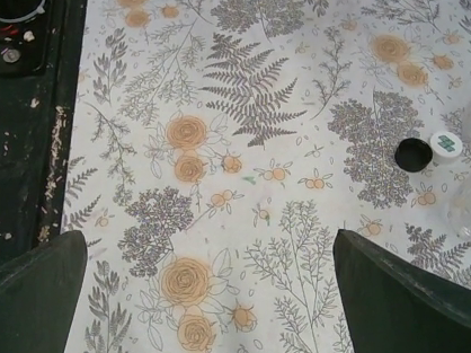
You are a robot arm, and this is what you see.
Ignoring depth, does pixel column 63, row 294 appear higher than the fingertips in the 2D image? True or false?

false

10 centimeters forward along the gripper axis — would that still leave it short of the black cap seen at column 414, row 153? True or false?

true

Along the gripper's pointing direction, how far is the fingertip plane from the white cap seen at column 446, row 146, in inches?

about 7.9 inches

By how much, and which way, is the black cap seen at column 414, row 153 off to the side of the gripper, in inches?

right 7.1 inches

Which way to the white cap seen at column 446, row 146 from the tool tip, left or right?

right

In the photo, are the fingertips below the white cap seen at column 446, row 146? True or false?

true

